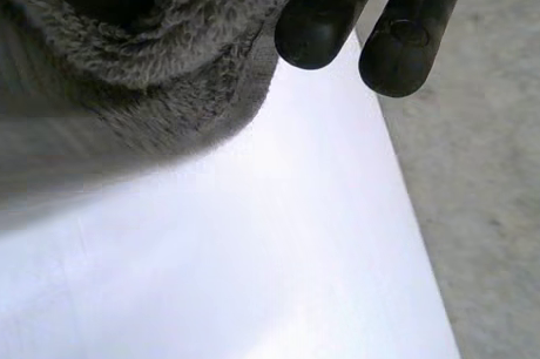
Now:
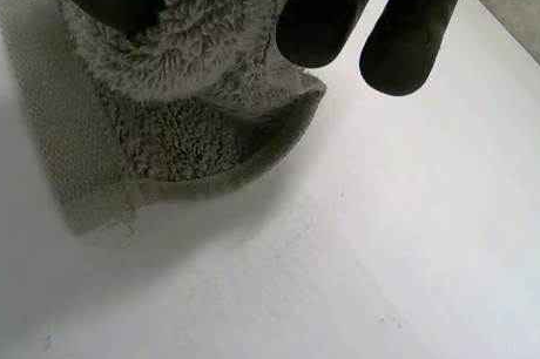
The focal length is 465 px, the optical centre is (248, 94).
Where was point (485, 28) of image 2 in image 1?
[362, 132]
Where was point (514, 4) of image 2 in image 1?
[401, 116]
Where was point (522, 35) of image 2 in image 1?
[398, 143]
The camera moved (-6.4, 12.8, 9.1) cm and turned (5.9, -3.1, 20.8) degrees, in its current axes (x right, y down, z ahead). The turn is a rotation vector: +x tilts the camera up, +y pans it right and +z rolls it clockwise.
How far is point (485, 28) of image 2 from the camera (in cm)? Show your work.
Match in image 1: (362, 132)
Lens distortion: small
With the camera's turn undone = (362, 132) rotated by (-5.9, 3.1, -20.8) degrees = (405, 132)
Disparity in y = 132 - 28 = 104 px
Pixels from centre = 132 - 94 = 38 px
Depth = (focal length * move down - pixels from centre * move ahead) / disparity = (465 * 12.8 - 38 * 9.1) / 104 = (5952 - 345.8) / 104 = 5606.2 / 104 = 53.9 cm
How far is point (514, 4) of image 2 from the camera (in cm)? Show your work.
Match in image 1: (401, 116)
Lens distortion: small
With the camera's turn undone = (401, 116) rotated by (-5.9, 3.1, -20.8) degrees = (436, 102)
Disparity in y = 102 - 4 = 98 px
Pixels from centre = 102 - 94 = 8 px
Depth = (focal length * move down - pixels from centre * move ahead) / disparity = (465 * 12.8 - 8 * 9.1) / 98 = (5952 - 72.8) / 98 = 5879.2 / 98 = 60.0 cm
